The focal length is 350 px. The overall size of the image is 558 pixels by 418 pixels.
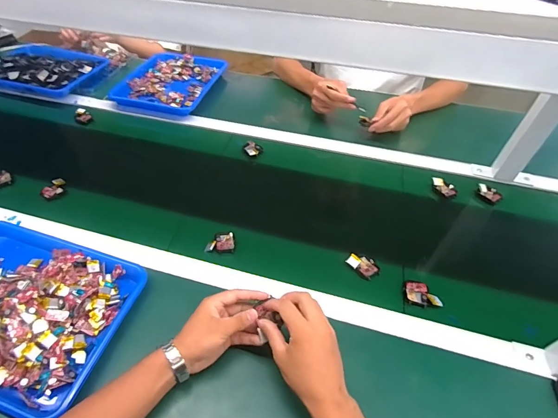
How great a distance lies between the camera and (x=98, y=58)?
100.5cm

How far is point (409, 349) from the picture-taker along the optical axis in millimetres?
523

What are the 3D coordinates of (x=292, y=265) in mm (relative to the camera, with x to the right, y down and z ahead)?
(19, 100, 625)

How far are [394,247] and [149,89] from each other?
0.80 m

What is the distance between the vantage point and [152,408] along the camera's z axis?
0.41 meters

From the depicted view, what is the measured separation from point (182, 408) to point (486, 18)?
0.50m

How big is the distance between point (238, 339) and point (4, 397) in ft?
1.02

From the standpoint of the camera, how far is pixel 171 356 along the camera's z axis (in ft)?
1.37

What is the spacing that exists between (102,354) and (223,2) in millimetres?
445

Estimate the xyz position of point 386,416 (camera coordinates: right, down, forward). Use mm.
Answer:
(134, 268, 467)

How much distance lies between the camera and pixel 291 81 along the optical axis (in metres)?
0.98

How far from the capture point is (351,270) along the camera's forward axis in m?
0.61

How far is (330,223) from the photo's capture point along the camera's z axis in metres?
1.06

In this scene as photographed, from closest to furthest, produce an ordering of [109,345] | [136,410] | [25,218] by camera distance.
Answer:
[136,410]
[109,345]
[25,218]

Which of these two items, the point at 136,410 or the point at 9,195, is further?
the point at 9,195

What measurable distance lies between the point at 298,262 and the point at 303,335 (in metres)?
0.22

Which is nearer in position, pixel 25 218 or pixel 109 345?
pixel 109 345

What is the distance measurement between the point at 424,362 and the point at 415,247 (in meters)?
0.54

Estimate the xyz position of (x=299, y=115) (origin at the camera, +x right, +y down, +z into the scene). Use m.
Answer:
(0.045, -0.237, 0.935)

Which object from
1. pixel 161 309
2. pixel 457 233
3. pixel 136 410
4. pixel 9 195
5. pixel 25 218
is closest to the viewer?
pixel 136 410

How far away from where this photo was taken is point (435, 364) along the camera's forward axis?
0.51 m

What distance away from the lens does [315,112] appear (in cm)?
92.2

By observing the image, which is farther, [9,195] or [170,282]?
[9,195]
